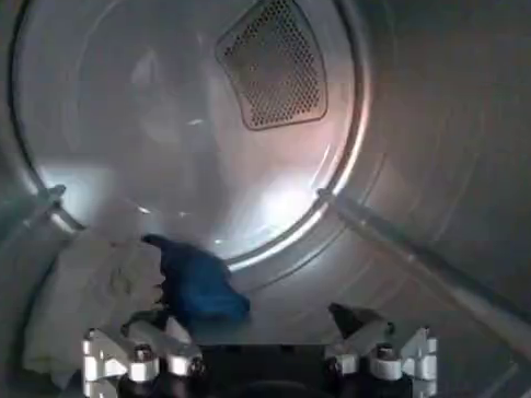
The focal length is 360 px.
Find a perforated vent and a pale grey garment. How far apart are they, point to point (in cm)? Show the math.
Perforated vent: at (274, 60), depth ~ 5.5 cm
Pale grey garment: at (83, 296), depth ~ 4.2 cm
Offset across the image ~ 4.1 cm
Depth offset = 5.5 - 4.2 = 1.3 cm
Total distance = sqrt(offset across the image**2 + depth offset**2) = sqrt(4.1**2 + 1.3**2) = 4.3 cm
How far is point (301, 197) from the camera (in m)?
0.061
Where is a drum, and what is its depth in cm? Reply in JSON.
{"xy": [450, 160], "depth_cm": 4.3}
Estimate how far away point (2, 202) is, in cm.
4.6
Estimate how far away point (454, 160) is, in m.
0.042
